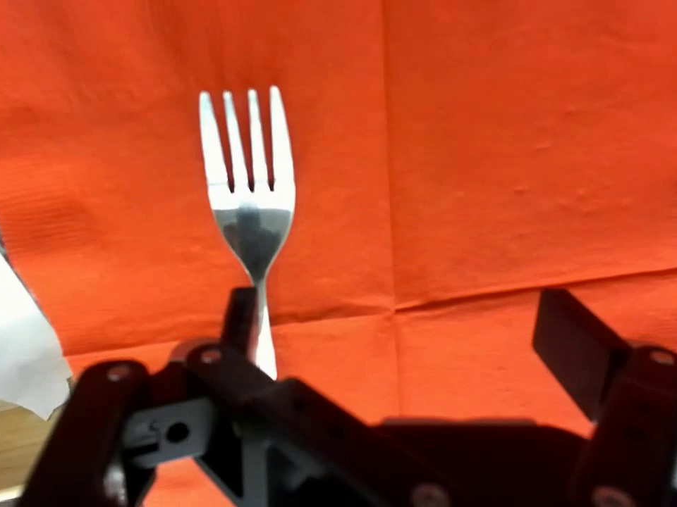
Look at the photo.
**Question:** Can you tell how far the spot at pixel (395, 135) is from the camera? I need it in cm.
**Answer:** 16.1

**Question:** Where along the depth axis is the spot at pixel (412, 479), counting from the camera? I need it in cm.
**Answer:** 7.3

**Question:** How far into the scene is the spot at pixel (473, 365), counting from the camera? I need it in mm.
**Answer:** 217

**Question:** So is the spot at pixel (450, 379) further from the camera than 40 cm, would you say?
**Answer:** No

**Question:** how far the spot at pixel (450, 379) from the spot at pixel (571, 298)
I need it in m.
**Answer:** 0.081

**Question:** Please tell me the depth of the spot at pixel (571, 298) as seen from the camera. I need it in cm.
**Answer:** 15.2

